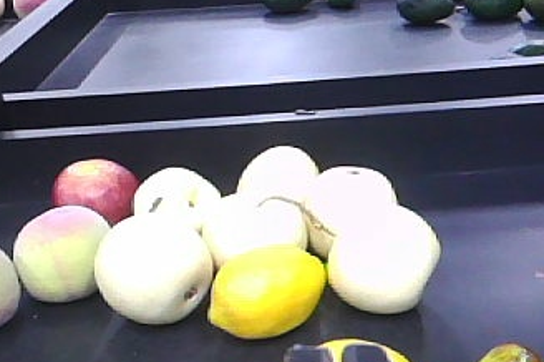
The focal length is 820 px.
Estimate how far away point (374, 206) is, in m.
0.64
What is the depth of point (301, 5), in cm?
152.1
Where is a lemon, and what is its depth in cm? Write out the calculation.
Pixel: (269, 286)
Edges: (211, 291), (322, 291)
Size in the image = 322 - 211 = 111 px
Actual size ≈ 8.2 cm
Distance from the camera = focal length × actual size / size in the image = 820 × 8.2 / 111 = 60.6 cm
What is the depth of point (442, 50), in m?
1.25
